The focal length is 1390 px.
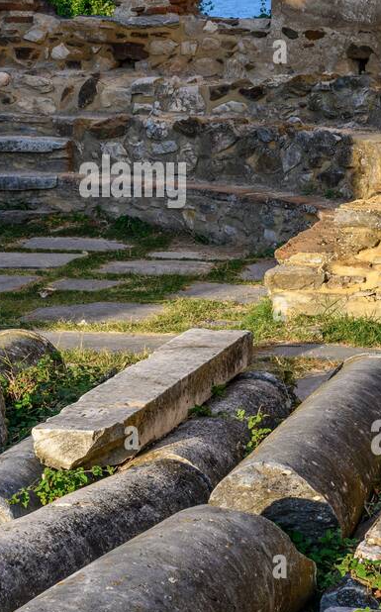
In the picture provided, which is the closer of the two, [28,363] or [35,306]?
[28,363]

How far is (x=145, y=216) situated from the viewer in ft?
36.2

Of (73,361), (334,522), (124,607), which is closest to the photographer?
(124,607)

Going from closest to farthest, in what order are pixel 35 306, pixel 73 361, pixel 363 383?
pixel 363 383 → pixel 73 361 → pixel 35 306

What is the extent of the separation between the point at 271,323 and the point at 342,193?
318 centimetres

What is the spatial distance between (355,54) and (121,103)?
6.85 ft

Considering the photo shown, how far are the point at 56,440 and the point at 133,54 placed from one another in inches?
328

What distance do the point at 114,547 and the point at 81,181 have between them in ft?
24.4

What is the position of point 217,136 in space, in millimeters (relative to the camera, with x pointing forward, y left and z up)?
(11248, -218, 1378)

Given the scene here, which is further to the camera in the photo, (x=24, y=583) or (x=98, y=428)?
(x=98, y=428)

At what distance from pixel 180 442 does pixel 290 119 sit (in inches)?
267

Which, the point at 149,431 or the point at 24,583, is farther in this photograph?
the point at 149,431

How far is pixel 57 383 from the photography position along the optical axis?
5.89 metres

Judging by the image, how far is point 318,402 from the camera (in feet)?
17.2

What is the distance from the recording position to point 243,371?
5985 millimetres

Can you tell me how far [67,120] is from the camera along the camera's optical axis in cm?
1187

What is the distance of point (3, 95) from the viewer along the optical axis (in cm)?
1236

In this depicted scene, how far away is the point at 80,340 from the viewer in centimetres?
714

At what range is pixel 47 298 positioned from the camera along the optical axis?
837cm

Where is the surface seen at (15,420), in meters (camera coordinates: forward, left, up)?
(5.54, 0.70, -0.45)

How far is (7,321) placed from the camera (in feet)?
25.3

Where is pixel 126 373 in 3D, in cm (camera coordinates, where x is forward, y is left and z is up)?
(537, 25, -26)

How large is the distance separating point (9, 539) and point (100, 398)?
1174mm
